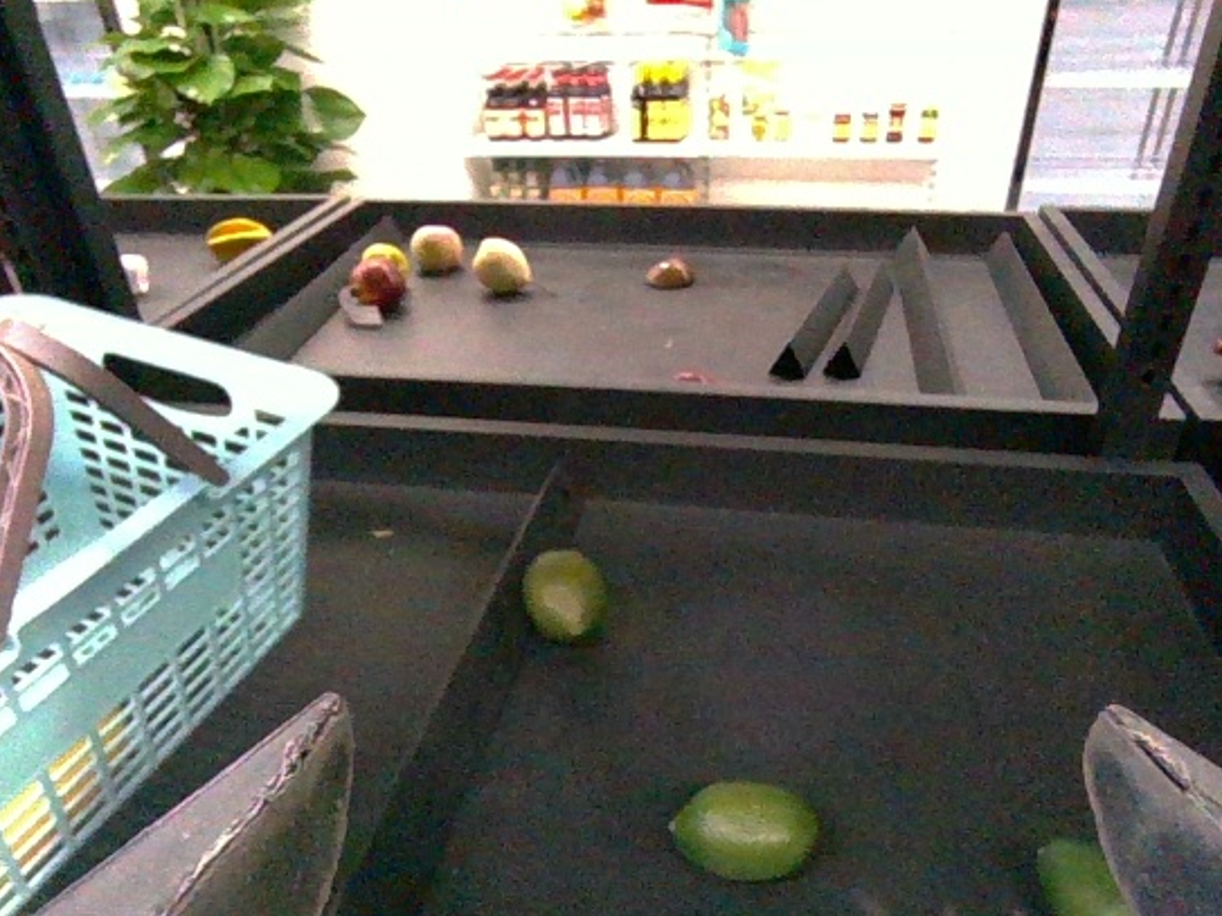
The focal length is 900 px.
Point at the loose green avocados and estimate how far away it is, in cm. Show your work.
Location: (746, 829)
Opposite edges: (671, 832), (820, 832)
Size in the image = 820 - 671 = 149 px
Real size ≈ 8.8 cm
Distance = focal length * real size / size in the image = 900 * 8.8 / 149 = 53.2 cm
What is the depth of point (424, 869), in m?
0.533
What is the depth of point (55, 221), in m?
0.892
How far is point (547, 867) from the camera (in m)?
0.545
